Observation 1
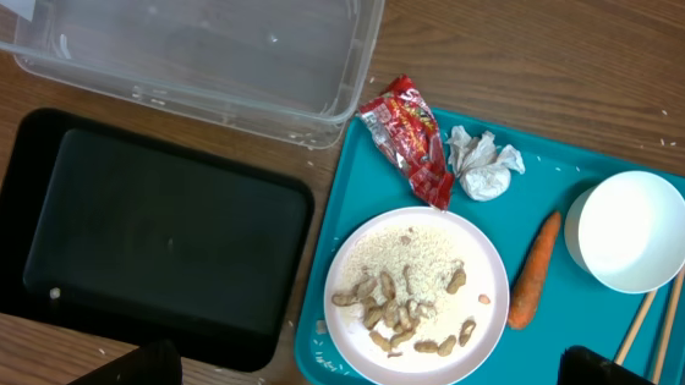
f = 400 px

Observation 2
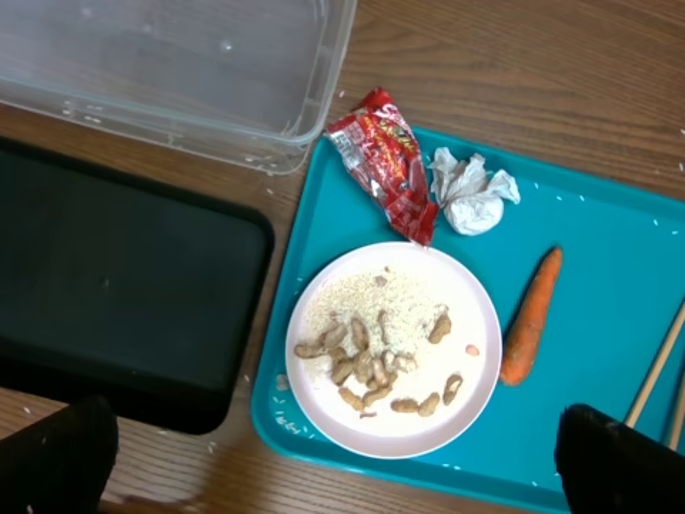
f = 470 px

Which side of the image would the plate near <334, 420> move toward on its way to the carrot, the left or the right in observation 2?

Right.

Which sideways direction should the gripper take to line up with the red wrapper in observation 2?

Right.

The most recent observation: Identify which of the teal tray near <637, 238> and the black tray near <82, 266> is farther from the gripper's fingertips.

The teal tray.

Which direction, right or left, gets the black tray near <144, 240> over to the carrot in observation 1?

Right.

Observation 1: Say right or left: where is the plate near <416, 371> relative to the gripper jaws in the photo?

Right.

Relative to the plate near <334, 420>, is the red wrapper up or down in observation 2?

Up.

